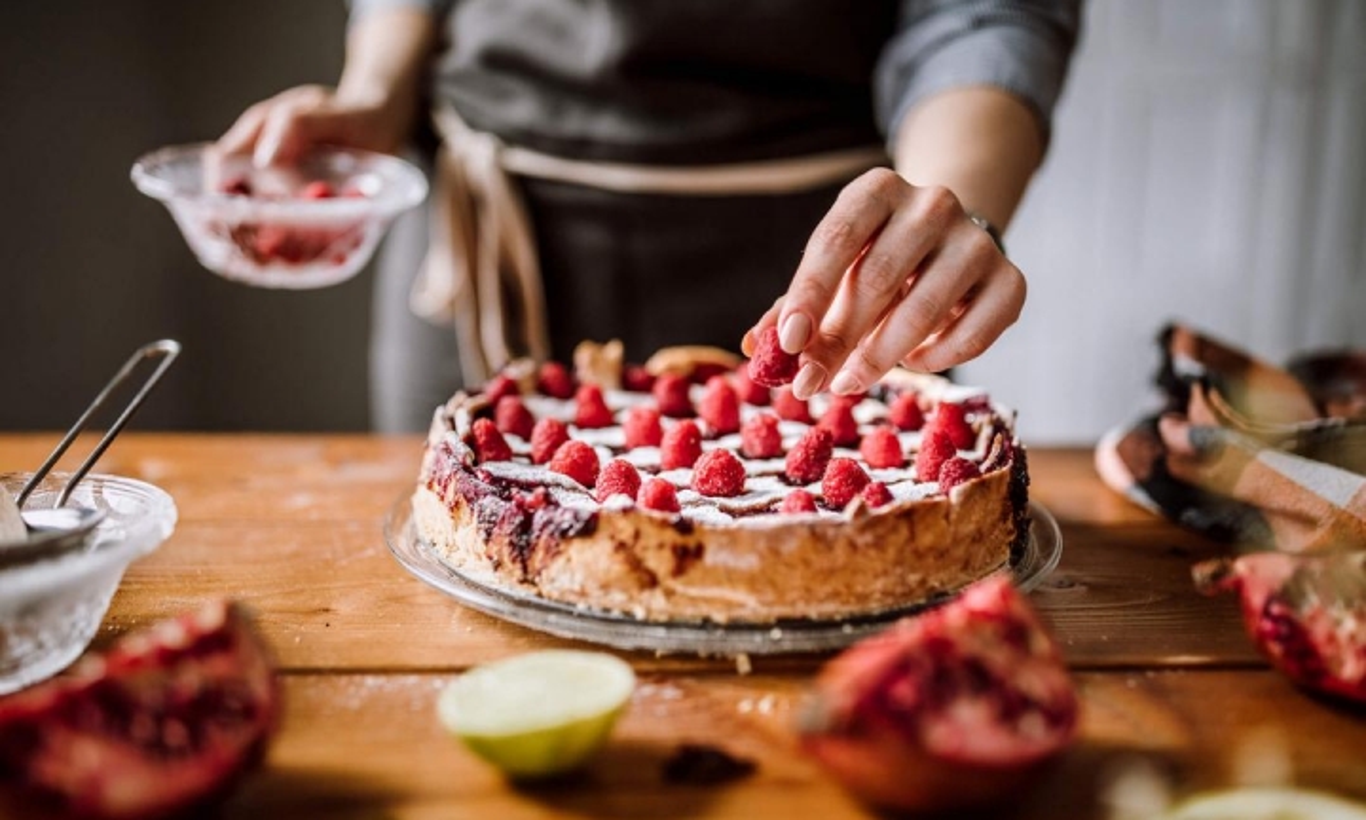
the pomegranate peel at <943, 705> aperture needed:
8 centimetres
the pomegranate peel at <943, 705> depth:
61 centimetres
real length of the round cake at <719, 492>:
25 centimetres
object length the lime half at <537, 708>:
7 centimetres
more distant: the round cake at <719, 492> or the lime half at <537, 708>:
the round cake
